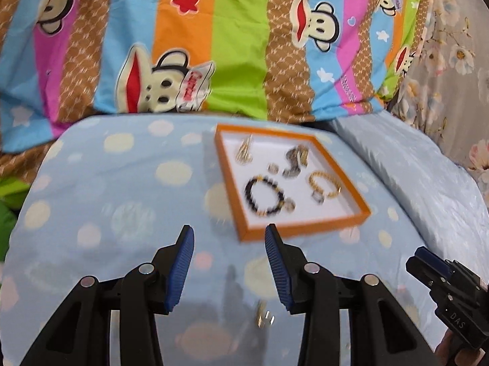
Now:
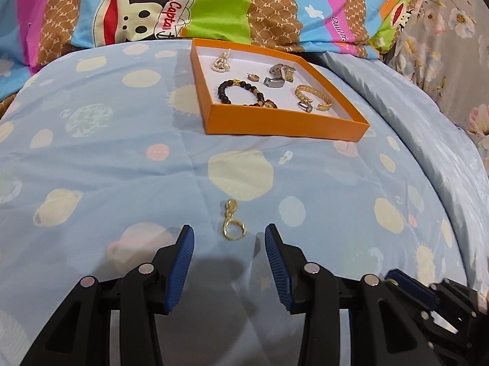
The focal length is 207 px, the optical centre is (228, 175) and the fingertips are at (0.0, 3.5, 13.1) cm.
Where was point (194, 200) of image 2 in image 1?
[235, 301]
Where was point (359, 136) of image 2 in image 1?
[362, 221]
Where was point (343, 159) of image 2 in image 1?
[346, 248]
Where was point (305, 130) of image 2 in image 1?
[318, 228]
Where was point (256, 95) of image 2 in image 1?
[278, 193]
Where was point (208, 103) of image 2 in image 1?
[240, 211]
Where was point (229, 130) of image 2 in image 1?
[258, 237]
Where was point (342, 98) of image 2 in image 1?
[349, 184]
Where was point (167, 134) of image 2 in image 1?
[208, 241]
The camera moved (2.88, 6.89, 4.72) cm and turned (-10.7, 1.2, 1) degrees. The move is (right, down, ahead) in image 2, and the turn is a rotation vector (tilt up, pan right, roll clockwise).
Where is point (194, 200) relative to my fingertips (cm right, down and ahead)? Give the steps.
Same point in image 1: (235, 301)
Lens distortion: too large to triangulate
Depth ≈ 14.1 cm
Right of the camera = (x − centre x) × depth / focal length = (194 − 228) × 14.1 / 207 = -2.3 cm
Down from the camera = (y − centre y) × depth / focal length = (200 − 175) × 14.1 / 207 = 1.7 cm
Offset = (right, down, depth) − fingertips = (-2.3, 1.7, 14.1) − (0.0, 3.5, 13.1) = (-2.3, -1.8, 1.0) cm
Between the fingers? maybe
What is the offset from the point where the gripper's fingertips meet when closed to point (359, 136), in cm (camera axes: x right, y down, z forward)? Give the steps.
Same point in image 1: (362, 221)
Lens distortion: too large to triangulate
Depth ≈ 22.8 cm
Right of the camera ≈ 17.2 cm
Down from the camera ≈ -5.1 cm
Offset = (right, down, depth) − fingertips = (17.2, -5.1, 22.8) − (0.0, 3.5, 13.1) = (17.2, -8.6, 9.7) cm
Between the fingers? no
